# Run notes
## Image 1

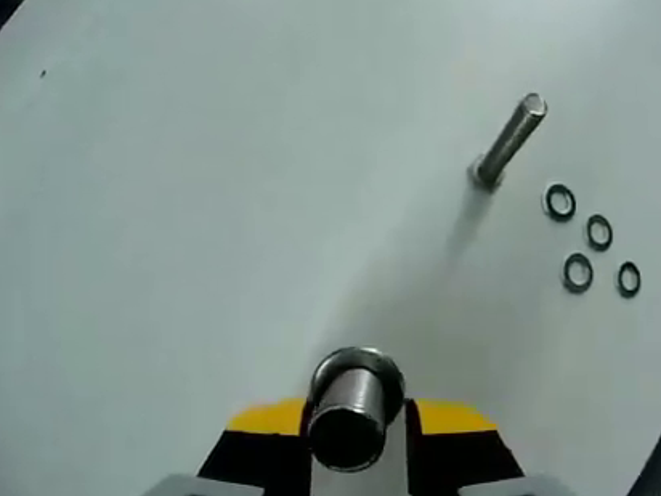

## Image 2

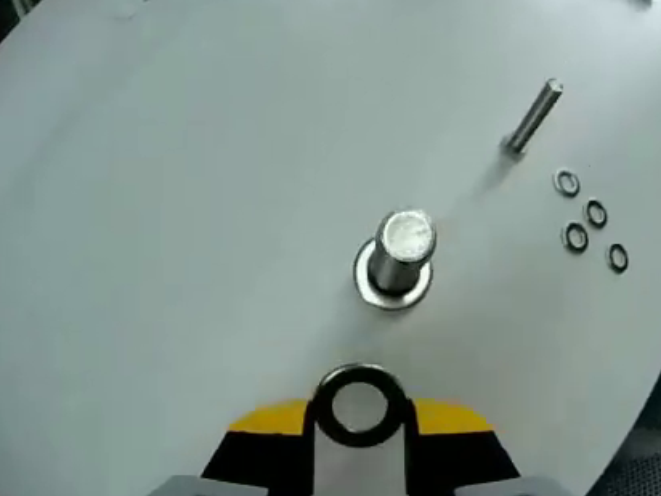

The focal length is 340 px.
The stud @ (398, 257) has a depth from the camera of 10.1 cm.
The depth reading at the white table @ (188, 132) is 20.5 cm.
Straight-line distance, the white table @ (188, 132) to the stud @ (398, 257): 17.6 cm.
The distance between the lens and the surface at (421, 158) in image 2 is 18.3 cm.
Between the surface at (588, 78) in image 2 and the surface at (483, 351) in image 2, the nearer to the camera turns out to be the surface at (483, 351) in image 2.
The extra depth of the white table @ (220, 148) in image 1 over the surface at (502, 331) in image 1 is 3.6 cm.
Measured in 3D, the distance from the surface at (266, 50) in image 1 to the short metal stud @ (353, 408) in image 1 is 19.3 cm.
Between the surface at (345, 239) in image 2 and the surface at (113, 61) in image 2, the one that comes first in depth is the surface at (345, 239) in image 2.
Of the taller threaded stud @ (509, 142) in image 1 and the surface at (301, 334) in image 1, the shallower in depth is the taller threaded stud @ (509, 142) in image 1.
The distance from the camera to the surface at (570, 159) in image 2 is 17.5 cm.
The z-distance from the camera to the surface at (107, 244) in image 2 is 18.9 cm.
